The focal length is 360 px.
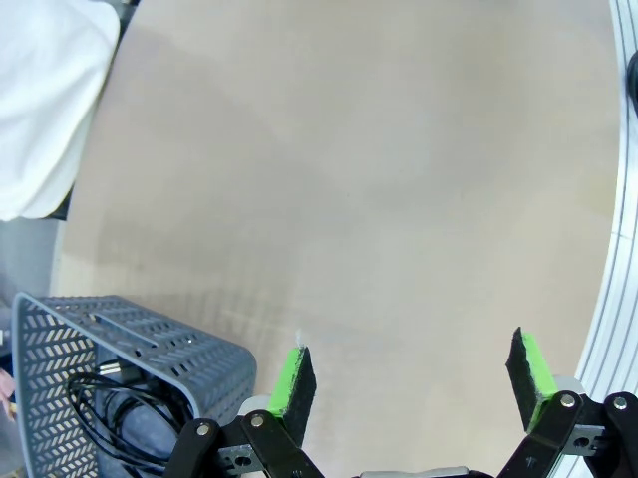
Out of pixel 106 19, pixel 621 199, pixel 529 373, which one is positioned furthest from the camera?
pixel 106 19

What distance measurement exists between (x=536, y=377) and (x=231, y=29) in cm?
41.4

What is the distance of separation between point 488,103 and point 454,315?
196 mm

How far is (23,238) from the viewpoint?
159.3 cm

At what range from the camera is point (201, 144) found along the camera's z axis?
0.35 meters

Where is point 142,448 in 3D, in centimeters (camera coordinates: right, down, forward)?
(-21.5, 24.7, 35.1)

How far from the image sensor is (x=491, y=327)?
0.942 ft

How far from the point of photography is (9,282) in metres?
1.62

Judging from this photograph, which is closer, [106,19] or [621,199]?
[621,199]

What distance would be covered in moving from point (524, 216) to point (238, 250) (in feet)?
0.87

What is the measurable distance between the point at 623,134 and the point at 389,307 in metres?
0.30

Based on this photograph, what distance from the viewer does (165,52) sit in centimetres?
36.4

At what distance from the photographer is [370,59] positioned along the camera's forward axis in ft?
1.03

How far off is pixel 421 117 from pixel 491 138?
6.8 cm

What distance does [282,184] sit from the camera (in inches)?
12.92

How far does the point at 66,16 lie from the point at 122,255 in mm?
309

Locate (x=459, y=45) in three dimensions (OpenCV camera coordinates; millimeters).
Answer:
(136, -195, 297)

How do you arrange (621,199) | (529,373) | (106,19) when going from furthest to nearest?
(106,19), (621,199), (529,373)

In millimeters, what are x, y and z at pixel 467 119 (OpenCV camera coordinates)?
(133, -113, 296)

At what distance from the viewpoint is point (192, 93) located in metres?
0.35

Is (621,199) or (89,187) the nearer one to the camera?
(621,199)

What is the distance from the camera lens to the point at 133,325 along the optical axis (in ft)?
0.94
